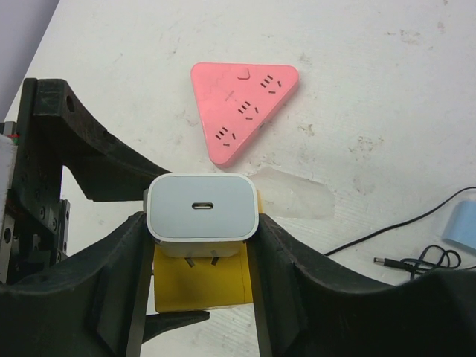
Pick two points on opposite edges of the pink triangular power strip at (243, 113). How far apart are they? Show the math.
Real span: about 10.5 cm
Edge pixels: (242, 149), (245, 64)
Span in the image = sqrt((245 - 242)^2 + (149 - 64)^2) = 85 px
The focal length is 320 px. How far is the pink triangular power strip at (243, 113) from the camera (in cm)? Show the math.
Depth = focal length * real span / span in the image = 320 * 10.5 / 85 = 39.5 cm
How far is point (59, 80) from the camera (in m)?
0.144
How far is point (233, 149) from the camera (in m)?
0.392
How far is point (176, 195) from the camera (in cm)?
12.4
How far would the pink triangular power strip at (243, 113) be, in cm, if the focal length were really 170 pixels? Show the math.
Depth = focal length * real span / span in the image = 170 * 10.5 / 85 = 21.0 cm
